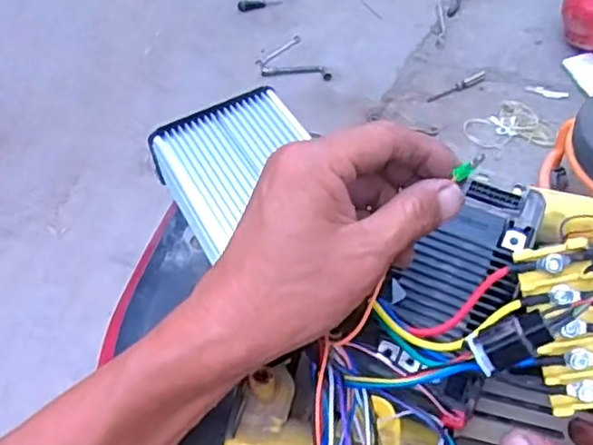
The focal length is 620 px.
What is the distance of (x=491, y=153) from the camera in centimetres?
129.6

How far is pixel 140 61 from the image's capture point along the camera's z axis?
4.827ft

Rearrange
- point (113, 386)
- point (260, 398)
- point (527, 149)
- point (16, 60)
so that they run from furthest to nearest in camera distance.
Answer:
point (16, 60)
point (527, 149)
point (260, 398)
point (113, 386)

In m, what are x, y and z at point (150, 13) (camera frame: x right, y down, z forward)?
(-0.377, -0.538, 1.603)

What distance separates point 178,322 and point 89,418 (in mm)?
55

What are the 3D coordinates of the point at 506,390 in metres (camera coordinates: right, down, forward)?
(0.133, 0.107, 0.396)

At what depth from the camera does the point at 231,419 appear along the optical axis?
343 mm

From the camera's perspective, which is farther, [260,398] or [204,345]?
[260,398]

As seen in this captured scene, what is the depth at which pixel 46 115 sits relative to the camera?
1338 millimetres

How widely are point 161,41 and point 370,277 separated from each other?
4.568 ft

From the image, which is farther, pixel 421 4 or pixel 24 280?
pixel 421 4

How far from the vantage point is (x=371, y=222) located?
0.284m

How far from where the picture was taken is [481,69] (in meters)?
1.425

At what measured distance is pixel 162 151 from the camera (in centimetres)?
41.6

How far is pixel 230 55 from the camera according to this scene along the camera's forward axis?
1504 millimetres

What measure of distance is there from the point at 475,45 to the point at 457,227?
3.951 feet

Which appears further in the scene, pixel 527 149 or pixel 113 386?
pixel 527 149

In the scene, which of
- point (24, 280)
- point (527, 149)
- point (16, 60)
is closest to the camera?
point (24, 280)

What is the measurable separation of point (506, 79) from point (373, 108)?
31.2 centimetres

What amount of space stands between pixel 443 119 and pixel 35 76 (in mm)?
918

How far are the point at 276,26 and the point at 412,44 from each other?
34.5 centimetres

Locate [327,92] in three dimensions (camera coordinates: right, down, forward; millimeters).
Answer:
(71, -295, 1412)

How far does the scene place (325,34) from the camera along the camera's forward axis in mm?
1551
